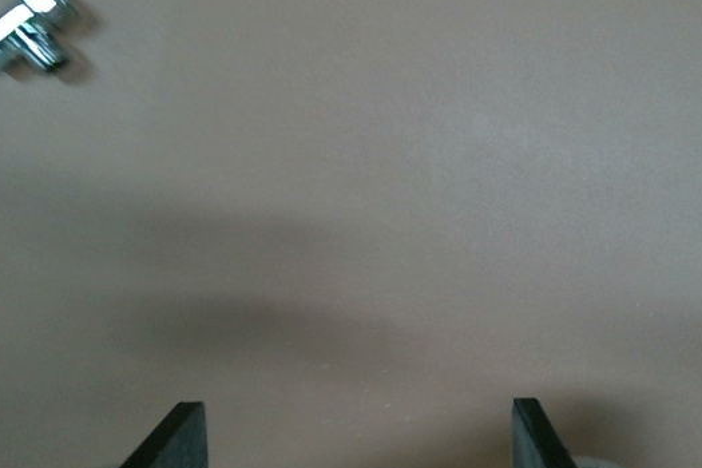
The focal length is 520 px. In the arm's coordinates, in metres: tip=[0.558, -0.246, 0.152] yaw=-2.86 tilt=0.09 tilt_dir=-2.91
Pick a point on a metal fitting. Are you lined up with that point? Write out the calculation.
Metal fitting: pixel (20, 32)
Spot straight below the gripper: (355, 290)
Error right in the picture ≈ -0.179 m
Error up in the picture ≈ 0.154 m
Picture right, in the arm's axes = (cos(yaw), sin(yaw)) = (cos(-2.86), sin(-2.86)) = (-0.961, -0.278)
Picture up, in the arm's axes = (-sin(yaw), cos(yaw)) = (0.278, -0.961)
Move = error right × picture right + error up × picture up = -0.179 × (-0.961, -0.278) + 0.154 × (0.278, -0.961) = (0.215, -0.098) m
Goal = tip + move = (0.558, -0.246) + (0.215, -0.098) = (0.773, -0.344) m
Distance to move = √(0.215² + (-0.098)²) = 0.236 m
Lined up (within 0.02 m)? 0.236 ≥ 0.02, so no
